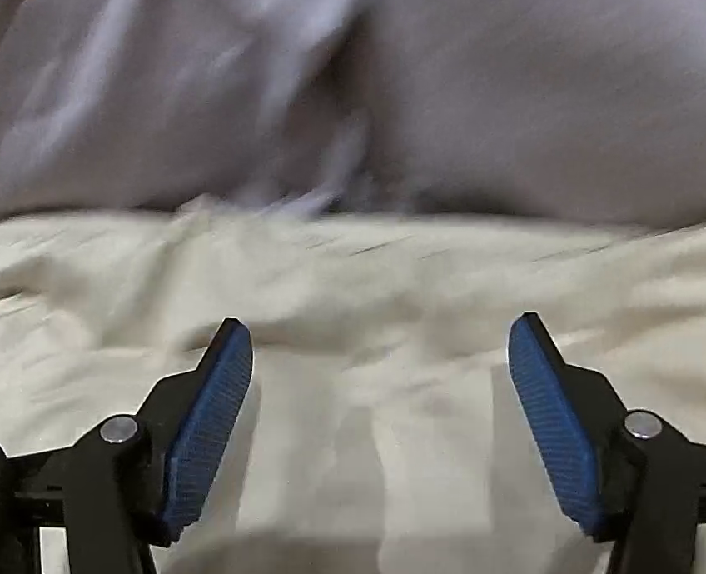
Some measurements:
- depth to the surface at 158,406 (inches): 3.5
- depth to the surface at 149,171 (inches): 7.3
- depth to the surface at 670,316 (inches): 5.1
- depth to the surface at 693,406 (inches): 4.7
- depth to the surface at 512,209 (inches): 6.5
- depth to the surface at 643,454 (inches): 2.7
